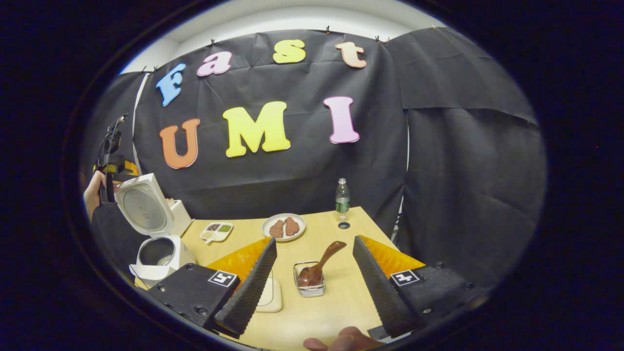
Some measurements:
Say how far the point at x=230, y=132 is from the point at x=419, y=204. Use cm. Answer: 120.3 centimeters
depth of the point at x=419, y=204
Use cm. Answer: 79.7 centimeters
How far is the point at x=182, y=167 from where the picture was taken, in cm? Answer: 66.0 centimeters
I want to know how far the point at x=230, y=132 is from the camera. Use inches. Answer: 28.1 inches
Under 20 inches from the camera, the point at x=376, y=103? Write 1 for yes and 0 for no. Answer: 0
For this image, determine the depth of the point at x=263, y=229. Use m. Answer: 0.624 meters
